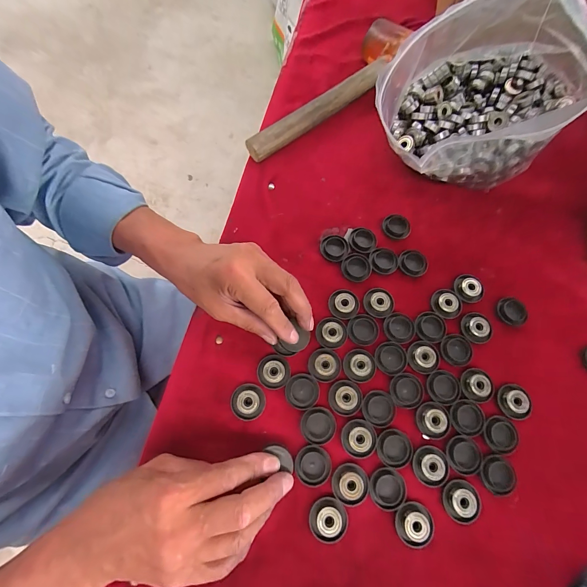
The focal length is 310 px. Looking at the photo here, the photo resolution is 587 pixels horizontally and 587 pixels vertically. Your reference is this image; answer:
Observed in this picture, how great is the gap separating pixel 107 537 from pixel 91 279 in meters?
0.319

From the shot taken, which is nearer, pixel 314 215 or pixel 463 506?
pixel 463 506

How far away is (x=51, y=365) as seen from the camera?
28.7 centimetres

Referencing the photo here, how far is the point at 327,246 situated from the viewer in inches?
14.04

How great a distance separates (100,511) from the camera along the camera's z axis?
0.740 ft

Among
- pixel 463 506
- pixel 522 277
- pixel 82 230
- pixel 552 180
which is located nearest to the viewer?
pixel 463 506

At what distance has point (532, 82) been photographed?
0.361 metres

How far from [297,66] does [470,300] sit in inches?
16.04

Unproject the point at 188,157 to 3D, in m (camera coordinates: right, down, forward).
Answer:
(-0.452, -0.589, 1.320)

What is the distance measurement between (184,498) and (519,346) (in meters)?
0.353

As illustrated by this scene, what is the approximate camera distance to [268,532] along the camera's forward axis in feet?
0.876

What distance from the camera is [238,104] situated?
134.8 cm

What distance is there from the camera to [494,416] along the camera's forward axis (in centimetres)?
29.7

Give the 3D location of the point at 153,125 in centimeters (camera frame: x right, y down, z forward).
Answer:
(-61.0, -73.4, 133.4)

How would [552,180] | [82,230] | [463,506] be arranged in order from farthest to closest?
[552,180] → [82,230] → [463,506]

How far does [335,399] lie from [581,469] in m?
0.245

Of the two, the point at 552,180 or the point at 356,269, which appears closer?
the point at 356,269

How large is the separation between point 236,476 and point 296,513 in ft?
0.246

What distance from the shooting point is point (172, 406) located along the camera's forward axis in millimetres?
296

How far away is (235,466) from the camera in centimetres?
24.5

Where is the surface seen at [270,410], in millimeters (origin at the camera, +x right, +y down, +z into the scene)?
(-23, 114, 298)

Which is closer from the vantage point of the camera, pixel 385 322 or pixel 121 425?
pixel 385 322

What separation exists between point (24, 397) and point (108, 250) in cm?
15.9
